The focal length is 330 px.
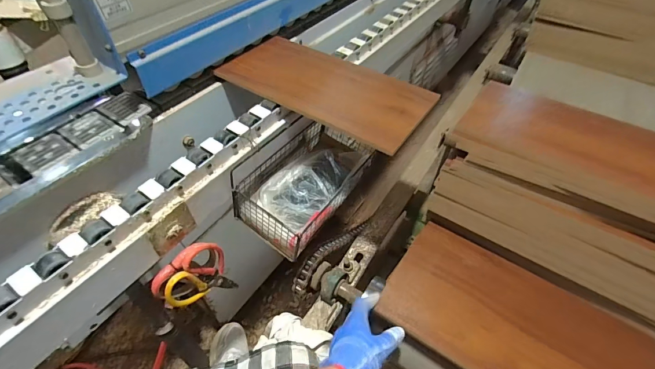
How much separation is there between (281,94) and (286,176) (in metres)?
0.15

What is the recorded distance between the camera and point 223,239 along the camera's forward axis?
32.22 inches

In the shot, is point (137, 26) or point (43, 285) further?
point (137, 26)

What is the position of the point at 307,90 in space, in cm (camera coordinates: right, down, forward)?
(-3.3, -15.8, 55.5)

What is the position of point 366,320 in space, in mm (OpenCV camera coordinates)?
(54, 187, 463)

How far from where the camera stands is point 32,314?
34.7cm

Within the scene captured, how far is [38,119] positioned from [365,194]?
49.08 inches

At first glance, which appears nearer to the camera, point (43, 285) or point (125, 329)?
point (43, 285)

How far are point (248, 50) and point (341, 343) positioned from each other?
1.739 ft

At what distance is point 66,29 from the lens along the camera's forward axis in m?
0.43

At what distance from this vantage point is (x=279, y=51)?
2.056 feet

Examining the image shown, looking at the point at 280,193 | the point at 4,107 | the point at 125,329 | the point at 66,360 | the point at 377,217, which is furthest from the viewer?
the point at 125,329

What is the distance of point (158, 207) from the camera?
423mm

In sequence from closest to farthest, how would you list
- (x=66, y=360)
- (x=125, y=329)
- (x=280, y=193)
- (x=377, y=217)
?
(x=280, y=193), (x=377, y=217), (x=66, y=360), (x=125, y=329)

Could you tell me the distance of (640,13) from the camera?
3.564 ft

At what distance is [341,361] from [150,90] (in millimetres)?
460

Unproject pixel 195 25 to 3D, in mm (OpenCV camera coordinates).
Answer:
(-211, -254, 530)

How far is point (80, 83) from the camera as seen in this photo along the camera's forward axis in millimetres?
458

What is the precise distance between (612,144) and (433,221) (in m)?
0.29

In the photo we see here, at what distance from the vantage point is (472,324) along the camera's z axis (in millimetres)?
497

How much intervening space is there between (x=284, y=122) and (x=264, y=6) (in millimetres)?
243

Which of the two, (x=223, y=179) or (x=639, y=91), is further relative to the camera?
(x=639, y=91)

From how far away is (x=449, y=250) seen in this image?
582 millimetres
